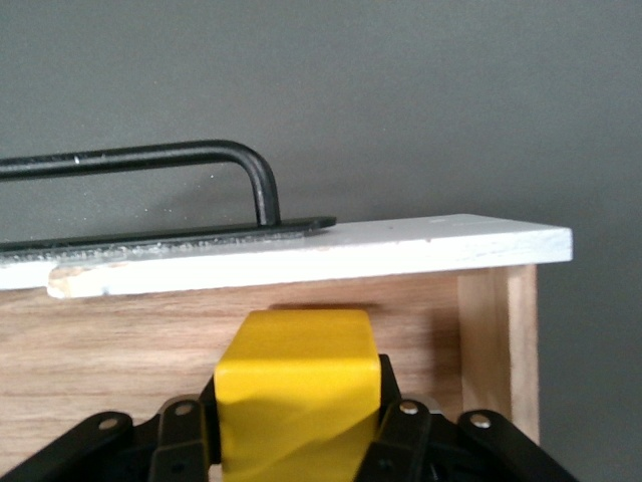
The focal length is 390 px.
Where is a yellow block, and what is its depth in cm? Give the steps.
Pixel: (297, 376)
Opposite edges: (216, 396), (379, 396)
Span in pixels = 379 - 216 = 163 px
Actual span ≈ 4.7 cm
Distance from the camera = focal length * actual span / span in pixels = 390 * 4.7 / 163 = 11.2 cm
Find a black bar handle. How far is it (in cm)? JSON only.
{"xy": [199, 151], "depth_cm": 13.3}
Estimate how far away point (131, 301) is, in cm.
16.5
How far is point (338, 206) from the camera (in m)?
0.282
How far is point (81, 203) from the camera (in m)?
0.278
